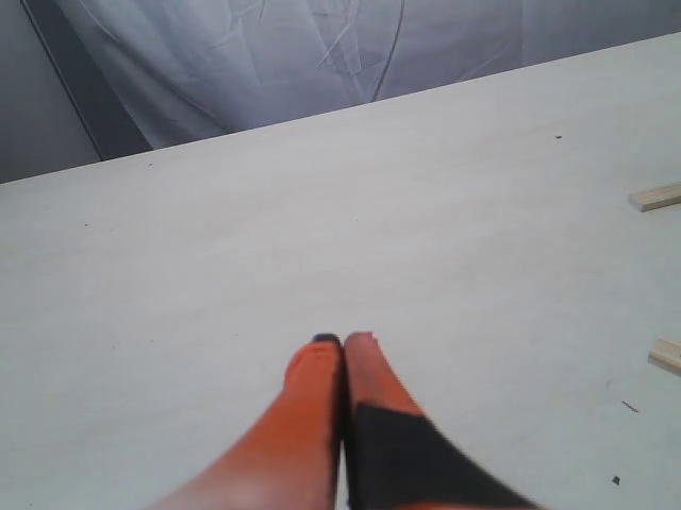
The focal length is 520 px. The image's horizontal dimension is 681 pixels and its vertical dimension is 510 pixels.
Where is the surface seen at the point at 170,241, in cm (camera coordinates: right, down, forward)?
(-15.6, 1.0, 48.6)

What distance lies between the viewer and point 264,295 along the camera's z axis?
40.3 cm

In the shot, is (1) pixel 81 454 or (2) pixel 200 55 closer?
(1) pixel 81 454

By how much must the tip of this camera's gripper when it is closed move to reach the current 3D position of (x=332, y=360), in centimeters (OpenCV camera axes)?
(-0.3, -0.7, -2.0)

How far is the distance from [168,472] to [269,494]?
0.898 feet

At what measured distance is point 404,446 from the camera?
73mm

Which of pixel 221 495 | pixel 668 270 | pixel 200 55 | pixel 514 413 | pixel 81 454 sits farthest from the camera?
pixel 200 55

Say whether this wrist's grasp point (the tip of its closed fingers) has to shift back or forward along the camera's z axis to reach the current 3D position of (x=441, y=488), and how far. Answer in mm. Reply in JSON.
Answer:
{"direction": "back", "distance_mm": 57}

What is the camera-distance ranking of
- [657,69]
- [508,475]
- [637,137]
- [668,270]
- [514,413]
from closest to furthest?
[508,475]
[514,413]
[668,270]
[637,137]
[657,69]

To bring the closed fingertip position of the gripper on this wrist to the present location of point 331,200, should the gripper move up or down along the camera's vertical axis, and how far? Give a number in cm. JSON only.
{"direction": "up", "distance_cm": 6.1}

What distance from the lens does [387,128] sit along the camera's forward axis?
0.60 meters

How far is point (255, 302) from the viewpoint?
39.9 centimetres

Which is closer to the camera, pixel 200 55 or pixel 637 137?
pixel 637 137

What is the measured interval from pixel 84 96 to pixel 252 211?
540 mm

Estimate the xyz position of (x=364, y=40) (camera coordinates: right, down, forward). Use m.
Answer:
(0.036, -0.269, 0.742)

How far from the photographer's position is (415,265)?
0.40m

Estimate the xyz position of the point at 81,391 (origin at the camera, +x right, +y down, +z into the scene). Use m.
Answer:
(-0.174, 0.108, 0.357)

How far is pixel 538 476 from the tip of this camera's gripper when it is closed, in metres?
0.19

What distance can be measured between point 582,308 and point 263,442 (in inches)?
12.34

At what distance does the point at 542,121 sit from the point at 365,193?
210 millimetres

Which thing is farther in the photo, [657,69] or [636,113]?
[657,69]

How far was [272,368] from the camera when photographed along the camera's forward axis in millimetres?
344

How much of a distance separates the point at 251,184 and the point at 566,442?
0.38 metres

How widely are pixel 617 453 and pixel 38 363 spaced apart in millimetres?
378

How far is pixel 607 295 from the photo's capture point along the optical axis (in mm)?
343

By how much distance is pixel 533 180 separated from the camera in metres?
0.47

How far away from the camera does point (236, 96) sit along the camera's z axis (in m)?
0.79
